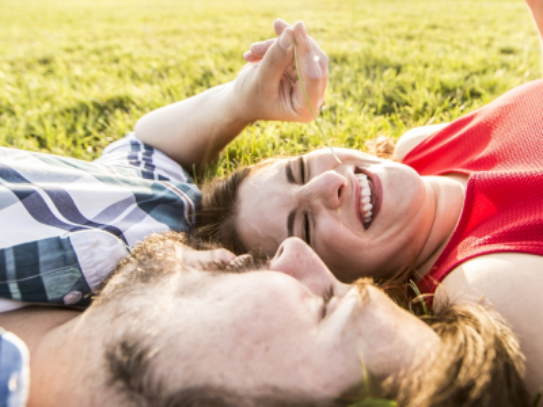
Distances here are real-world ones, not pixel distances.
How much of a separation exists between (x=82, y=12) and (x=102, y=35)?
7794 millimetres

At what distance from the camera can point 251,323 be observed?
97 centimetres

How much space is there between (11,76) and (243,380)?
540 cm

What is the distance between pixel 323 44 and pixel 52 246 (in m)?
4.58

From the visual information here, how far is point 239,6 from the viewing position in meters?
15.2

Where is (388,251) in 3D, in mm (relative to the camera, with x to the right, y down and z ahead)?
(497, 199, 1682)

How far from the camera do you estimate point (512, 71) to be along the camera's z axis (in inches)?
140

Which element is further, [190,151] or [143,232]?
[190,151]

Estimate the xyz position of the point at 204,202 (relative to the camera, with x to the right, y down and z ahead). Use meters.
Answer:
(-0.30, -0.01, 2.04)

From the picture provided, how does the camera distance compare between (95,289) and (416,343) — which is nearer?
(416,343)

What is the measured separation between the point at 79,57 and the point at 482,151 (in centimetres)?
593

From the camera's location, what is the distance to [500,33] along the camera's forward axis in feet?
19.5

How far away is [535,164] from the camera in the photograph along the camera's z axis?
133 centimetres

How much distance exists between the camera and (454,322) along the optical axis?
41.3 inches

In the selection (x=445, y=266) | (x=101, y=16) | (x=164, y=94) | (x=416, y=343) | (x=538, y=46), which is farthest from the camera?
(x=101, y=16)

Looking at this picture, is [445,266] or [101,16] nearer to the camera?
[445,266]

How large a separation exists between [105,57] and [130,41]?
1668mm

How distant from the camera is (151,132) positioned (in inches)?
98.3

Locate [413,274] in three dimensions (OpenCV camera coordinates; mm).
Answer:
(623, 308, 1744)

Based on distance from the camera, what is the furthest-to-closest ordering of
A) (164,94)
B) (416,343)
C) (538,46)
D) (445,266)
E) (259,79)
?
(538,46) → (164,94) → (259,79) → (445,266) → (416,343)

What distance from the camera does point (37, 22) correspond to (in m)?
11.9

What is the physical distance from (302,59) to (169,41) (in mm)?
5607

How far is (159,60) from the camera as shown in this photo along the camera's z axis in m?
5.32
